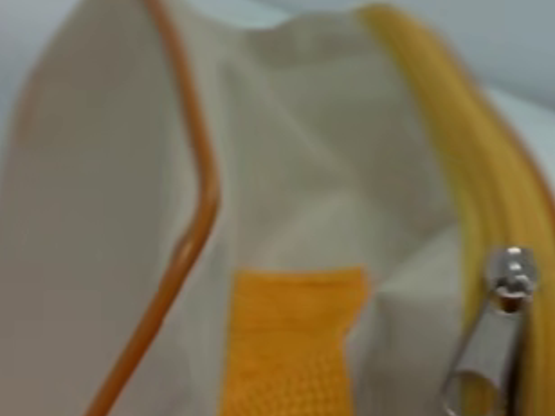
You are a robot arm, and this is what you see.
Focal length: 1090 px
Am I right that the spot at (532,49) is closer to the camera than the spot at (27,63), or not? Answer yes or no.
No.
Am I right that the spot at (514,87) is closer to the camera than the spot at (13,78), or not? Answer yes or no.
No.
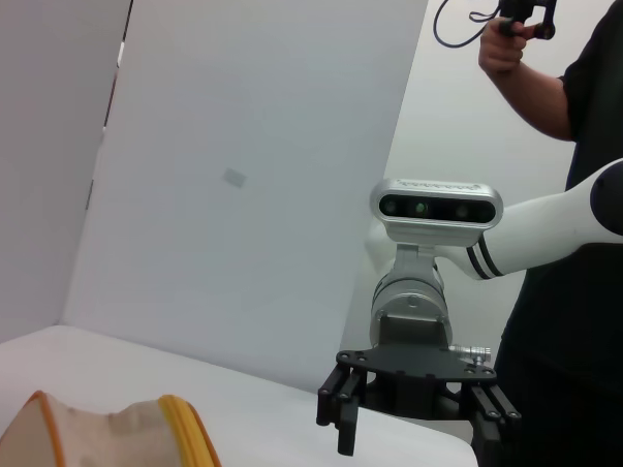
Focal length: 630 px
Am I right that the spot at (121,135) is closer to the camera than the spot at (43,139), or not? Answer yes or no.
No.
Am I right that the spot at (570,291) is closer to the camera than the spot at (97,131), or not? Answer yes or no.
Yes.
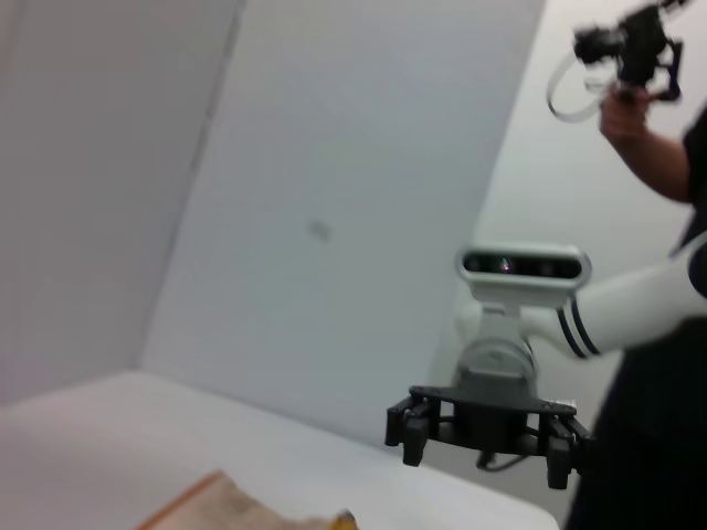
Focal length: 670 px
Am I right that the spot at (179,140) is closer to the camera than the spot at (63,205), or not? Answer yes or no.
No.
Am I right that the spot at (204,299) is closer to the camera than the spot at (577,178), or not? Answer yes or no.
Yes.
